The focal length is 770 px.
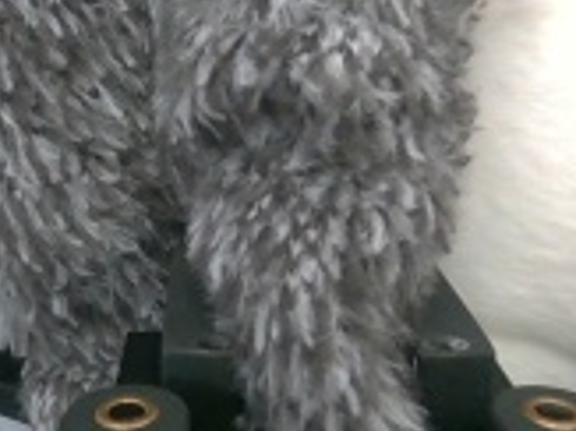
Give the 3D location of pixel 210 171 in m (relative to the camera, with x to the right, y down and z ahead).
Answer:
(-0.009, -0.005, 0.088)

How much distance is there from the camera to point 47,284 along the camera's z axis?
10.5 centimetres

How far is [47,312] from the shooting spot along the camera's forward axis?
0.351 feet

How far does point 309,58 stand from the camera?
0.08 m

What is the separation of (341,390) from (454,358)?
0.040 feet

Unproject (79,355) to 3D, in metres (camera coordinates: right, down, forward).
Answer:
(-0.031, 0.021, 0.111)

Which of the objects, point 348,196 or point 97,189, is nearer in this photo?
point 348,196

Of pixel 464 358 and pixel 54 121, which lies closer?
pixel 464 358

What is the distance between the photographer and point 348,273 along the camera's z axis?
0.08 metres

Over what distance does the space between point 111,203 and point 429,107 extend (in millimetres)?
44

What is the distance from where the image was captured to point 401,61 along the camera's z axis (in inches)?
3.22

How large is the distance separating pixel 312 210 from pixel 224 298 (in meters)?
0.01

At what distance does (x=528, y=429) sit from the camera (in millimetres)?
71

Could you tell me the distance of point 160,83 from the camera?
95 mm

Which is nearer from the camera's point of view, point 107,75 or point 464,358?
point 464,358

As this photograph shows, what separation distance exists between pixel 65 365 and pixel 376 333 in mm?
54

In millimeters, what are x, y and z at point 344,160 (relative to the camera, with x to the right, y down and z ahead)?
(6, -6, 82)

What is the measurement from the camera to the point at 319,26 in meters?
0.08

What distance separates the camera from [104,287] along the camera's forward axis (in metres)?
0.11

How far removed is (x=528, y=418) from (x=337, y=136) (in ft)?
0.11

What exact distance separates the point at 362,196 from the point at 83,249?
0.137 ft
